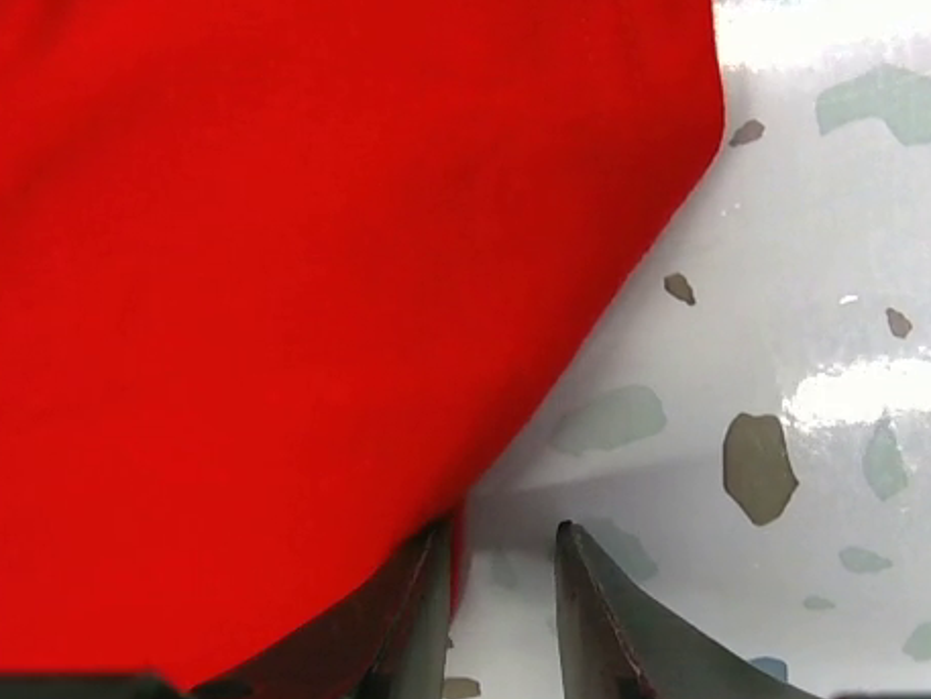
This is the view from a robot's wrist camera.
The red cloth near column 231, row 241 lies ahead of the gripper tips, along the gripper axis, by 3.9 centimeters.
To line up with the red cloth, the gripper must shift left.
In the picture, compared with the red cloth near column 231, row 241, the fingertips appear lower.
